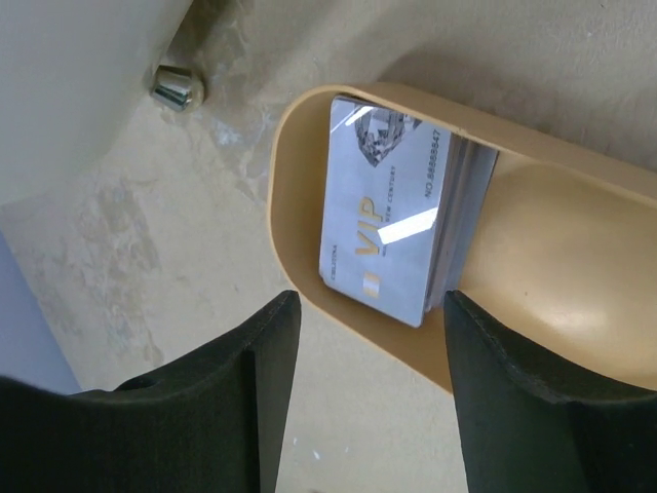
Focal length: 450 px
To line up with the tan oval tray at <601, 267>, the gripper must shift right.
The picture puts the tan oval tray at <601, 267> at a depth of 0.167 m.
